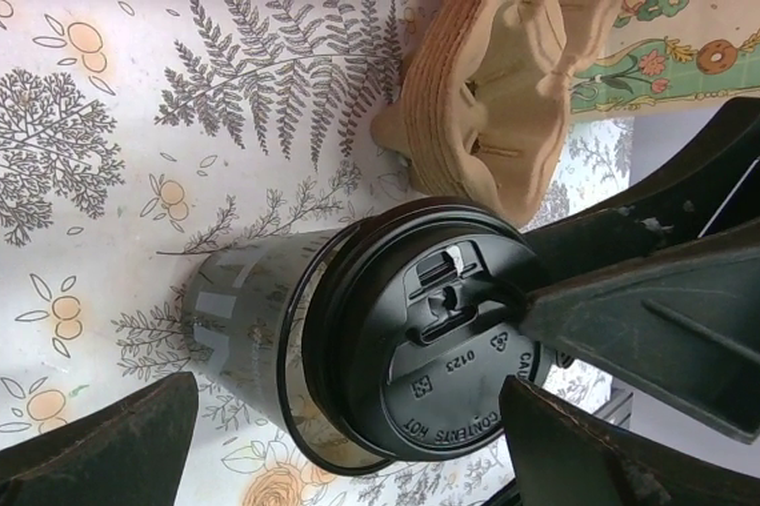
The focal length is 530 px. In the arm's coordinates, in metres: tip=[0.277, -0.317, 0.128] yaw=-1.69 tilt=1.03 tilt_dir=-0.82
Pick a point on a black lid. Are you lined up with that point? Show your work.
Black lid: pixel (436, 346)
Spot straight below the gripper: (348, 387)
Error right in the picture ≈ 0.021 m
Error up in the picture ≈ 0.012 m
Picture right, in the arm's axes = (cos(yaw), sin(yaw)) = (cos(-1.69), sin(-1.69)) = (-0.119, -0.993)
Picture up, in the arm's axes = (-sin(yaw), cos(yaw)) = (0.993, -0.119)
Move = error right * picture right + error up * picture up = 0.021 * (-0.119, -0.993) + 0.012 * (0.993, -0.119) = (0.009, -0.022) m
New position = tip + move = (0.277, -0.317) + (0.009, -0.022) = (0.286, -0.339) m
Length of the move = sqrt(0.009^2 + (-0.022)^2) = 0.024 m
Lined up (within 0.02 m)? 0.024 >= 0.02, so no
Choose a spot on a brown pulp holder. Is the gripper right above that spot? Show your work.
Brown pulp holder: pixel (498, 93)
Spot straight below the gripper: (348, 387)
Error right in the picture ≈ 0.179 m
Error up in the picture ≈ 0.124 m
Picture right, in the arm's axes = (cos(yaw), sin(yaw)) = (cos(-1.69), sin(-1.69)) = (-0.119, -0.993)
Picture up, in the arm's axes = (-sin(yaw), cos(yaw)) = (0.993, -0.119)
Move = error right * picture right + error up * picture up = 0.179 * (-0.119, -0.993) + 0.124 * (0.993, -0.119) = (0.102, -0.193) m
New position = tip + move = (0.277, -0.317) + (0.102, -0.193) = (0.379, -0.510) m
Length of the move = sqrt(0.102^2 + (-0.193)^2) = 0.218 m
Lined up (within 0.02 m)? 0.218 >= 0.02, so no
